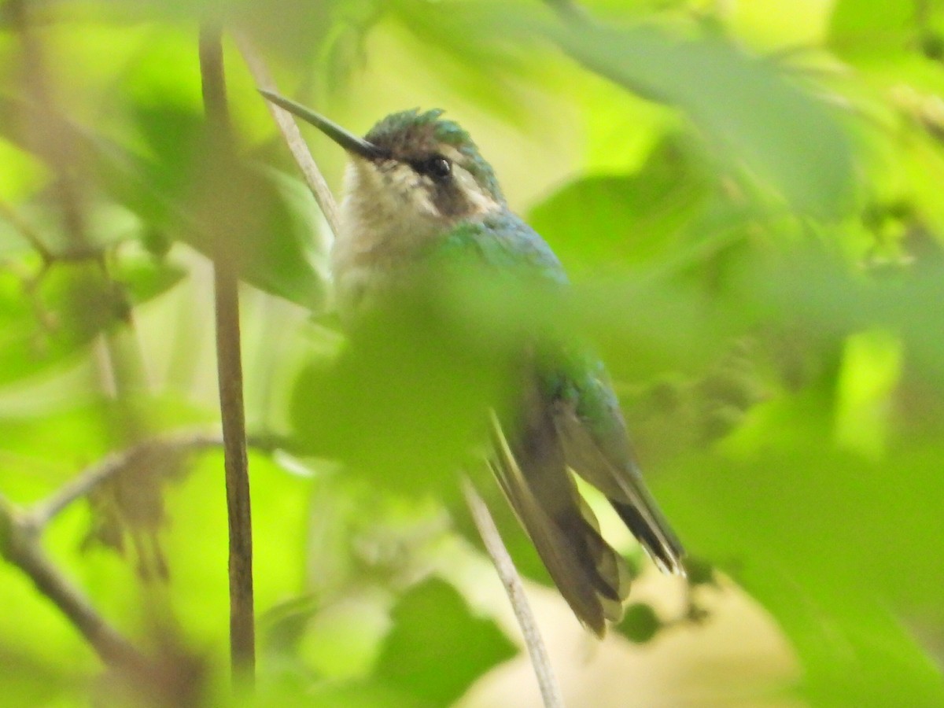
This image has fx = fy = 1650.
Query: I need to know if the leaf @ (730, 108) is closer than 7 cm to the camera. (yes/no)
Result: No.
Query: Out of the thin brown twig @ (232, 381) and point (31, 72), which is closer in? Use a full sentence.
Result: Of the thin brown twig @ (232, 381) and point (31, 72), the one in front from the camera's view is point (31, 72).
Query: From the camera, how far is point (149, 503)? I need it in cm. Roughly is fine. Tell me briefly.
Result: Measured from the camera, point (149, 503) is 18 cm away.
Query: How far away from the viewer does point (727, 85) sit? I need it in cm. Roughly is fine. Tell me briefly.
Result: Point (727, 85) has a depth from the camera of 18 cm.
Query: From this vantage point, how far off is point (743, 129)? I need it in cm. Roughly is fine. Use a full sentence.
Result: In this image, the depth of point (743, 129) is roughly 18 cm.
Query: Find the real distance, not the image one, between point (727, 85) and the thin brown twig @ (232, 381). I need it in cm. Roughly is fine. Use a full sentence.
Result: The distance of point (727, 85) from the thin brown twig @ (232, 381) is about 9 cm.
